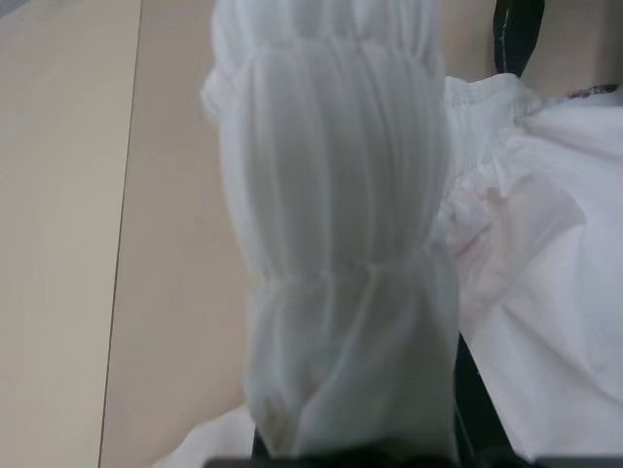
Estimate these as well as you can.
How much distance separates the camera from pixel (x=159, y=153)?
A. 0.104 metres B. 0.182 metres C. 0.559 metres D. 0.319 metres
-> D
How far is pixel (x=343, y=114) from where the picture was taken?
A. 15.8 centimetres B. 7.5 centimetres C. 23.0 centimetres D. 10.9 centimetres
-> D
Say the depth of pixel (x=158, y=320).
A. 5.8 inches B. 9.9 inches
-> B
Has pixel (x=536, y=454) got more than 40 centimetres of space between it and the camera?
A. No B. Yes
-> A
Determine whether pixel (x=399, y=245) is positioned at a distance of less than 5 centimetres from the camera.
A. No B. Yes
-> A
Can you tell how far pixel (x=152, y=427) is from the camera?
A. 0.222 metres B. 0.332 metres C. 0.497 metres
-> A
